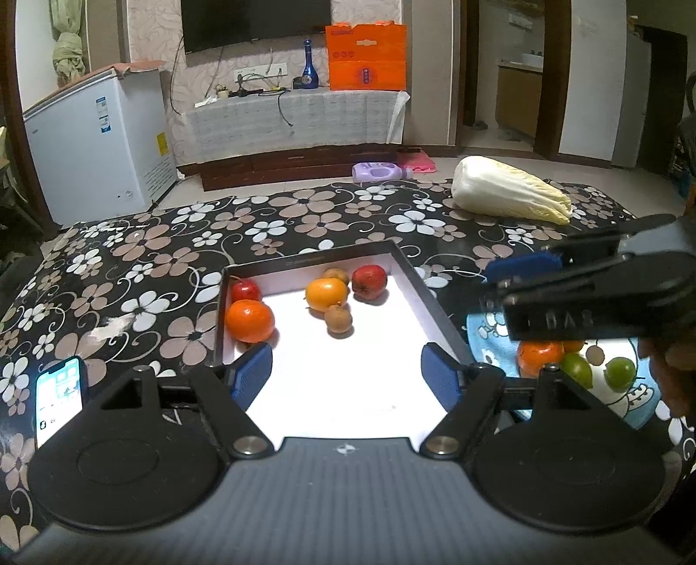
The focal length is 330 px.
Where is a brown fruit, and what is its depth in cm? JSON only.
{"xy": [339, 320], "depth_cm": 27.2}
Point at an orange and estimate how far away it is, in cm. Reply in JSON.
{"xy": [250, 320], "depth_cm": 25.4}
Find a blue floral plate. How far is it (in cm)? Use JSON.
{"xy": [491, 346], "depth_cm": 25.4}
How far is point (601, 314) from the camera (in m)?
0.093
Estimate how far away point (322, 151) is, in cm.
169.8
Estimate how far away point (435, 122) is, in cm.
201.5
